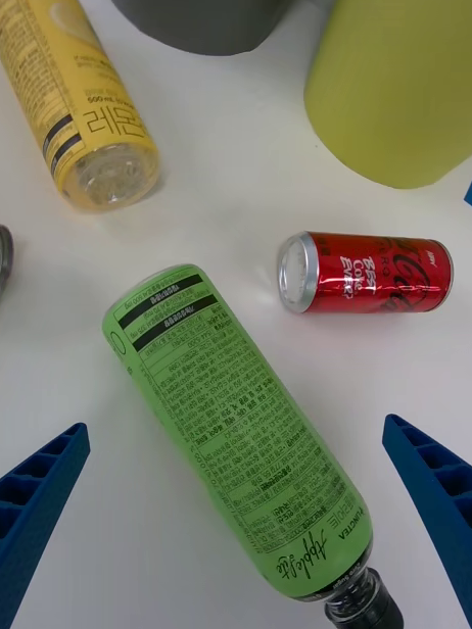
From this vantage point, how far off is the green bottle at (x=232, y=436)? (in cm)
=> 17.8
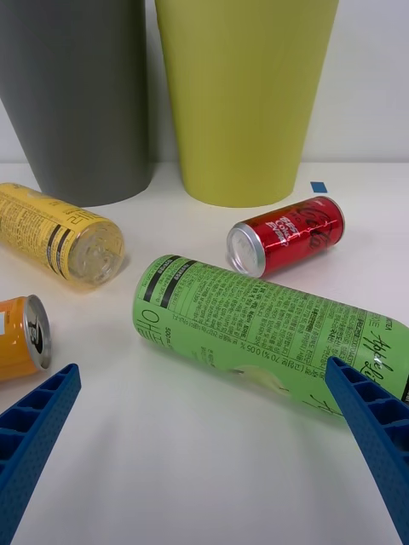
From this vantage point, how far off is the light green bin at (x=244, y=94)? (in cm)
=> 33.2
